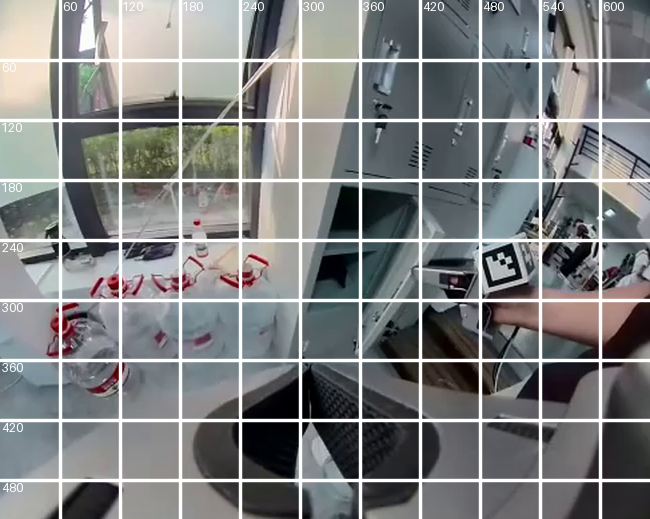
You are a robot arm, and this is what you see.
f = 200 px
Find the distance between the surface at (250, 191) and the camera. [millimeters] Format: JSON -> {"result_mm": 984}
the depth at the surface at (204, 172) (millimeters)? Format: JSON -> {"result_mm": 910}
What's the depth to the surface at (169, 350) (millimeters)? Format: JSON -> {"result_mm": 705}
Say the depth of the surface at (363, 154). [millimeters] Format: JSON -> {"result_mm": 383}
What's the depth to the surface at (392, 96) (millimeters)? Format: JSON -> {"result_mm": 329}
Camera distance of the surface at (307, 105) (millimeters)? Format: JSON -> {"result_mm": 432}
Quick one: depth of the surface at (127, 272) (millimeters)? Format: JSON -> {"result_mm": 688}
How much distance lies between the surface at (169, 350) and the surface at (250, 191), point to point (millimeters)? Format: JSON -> {"result_mm": 890}
